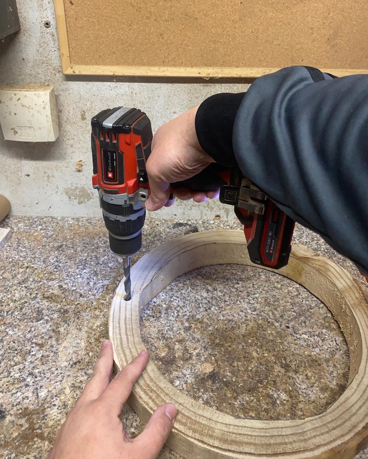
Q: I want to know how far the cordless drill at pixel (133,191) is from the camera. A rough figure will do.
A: 0.52m
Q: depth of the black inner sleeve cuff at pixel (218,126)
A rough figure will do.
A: 0.42m
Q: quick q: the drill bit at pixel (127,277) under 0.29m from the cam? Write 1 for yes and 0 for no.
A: 0
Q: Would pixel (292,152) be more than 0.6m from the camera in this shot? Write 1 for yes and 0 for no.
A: 0
